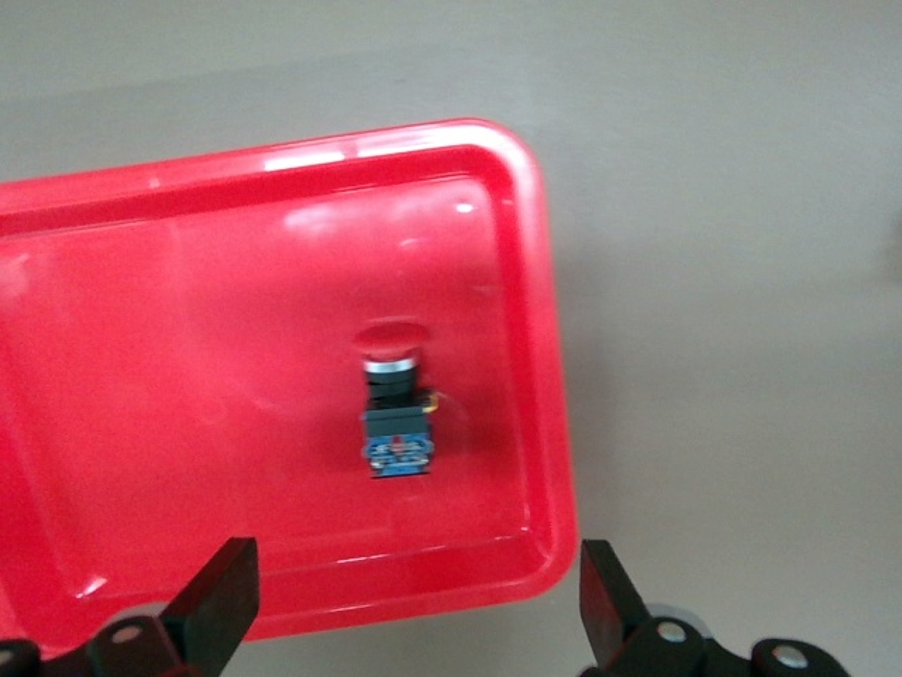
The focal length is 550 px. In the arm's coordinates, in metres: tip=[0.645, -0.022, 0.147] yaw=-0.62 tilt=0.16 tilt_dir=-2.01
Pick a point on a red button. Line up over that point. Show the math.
Red button: pixel (398, 411)
Where the gripper would land: (428, 403)
Error right in the picture ≈ -0.015 m
Error up in the picture ≈ -0.001 m
Picture right, in the arm's axes = (cos(yaw), sin(yaw)) = (cos(-0.62), sin(-0.62)) = (0.814, -0.581)
Picture up, in the arm's axes = (-sin(yaw), cos(yaw)) = (0.581, 0.814)
Move = error right × picture right + error up × picture up = -0.015 × (0.814, -0.581) + (-0.001) × (0.581, 0.814) = (-0.013, 0.008) m
Goal = tip + move = (0.645, -0.022) + (-0.013, 0.008) = (0.632, -0.014) m
Distance to move = √((-0.013)² + 0.008²) = 0.015 m
Already lined up (within 0.02 m)? 0.015 < 0.02, so yes
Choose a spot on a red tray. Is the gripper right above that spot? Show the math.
Red tray: pixel (169, 282)
Where the gripper would land: (428, 403)
Error right in the picture ≈ -0.137 m
Error up in the picture ≈ 0.064 m
Picture right, in the arm's axes = (cos(yaw), sin(yaw)) = (cos(-0.62), sin(-0.62)) = (0.814, -0.581)
Picture up, in the arm's axes = (-sin(yaw), cos(yaw)) = (0.581, 0.814)
Move = error right × picture right + error up × picture up = -0.137 × (0.814, -0.581) + 0.064 × (0.581, 0.814) = (-0.074, 0.132) m
Goal = tip + move = (0.645, -0.022) + (-0.074, 0.132) = (0.571, 0.110) m
Distance to move = √((-0.074)² + 0.132²) = 0.151 m
Lined up (within 0.02 m)? 0.151 ≥ 0.02, so no
